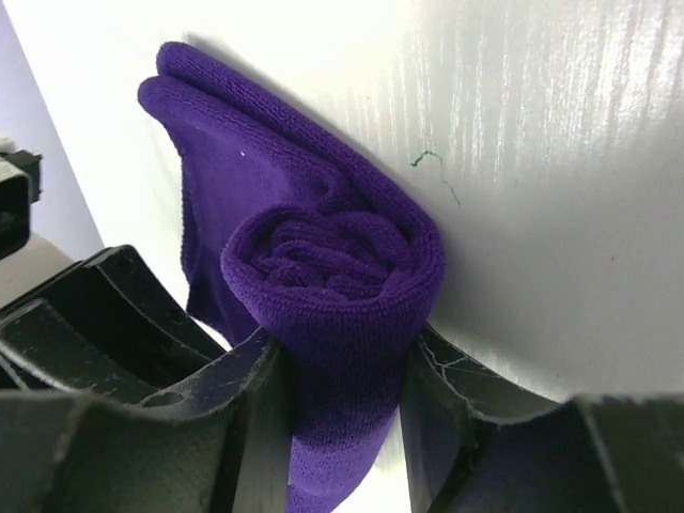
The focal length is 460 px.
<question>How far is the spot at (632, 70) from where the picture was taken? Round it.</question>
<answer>7 cm</answer>
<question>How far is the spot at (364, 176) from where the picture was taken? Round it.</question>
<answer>13 cm</answer>
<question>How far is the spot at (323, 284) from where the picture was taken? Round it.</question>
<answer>12 cm</answer>
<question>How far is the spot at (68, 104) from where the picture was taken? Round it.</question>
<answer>45 cm</answer>
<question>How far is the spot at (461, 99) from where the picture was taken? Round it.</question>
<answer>10 cm</answer>
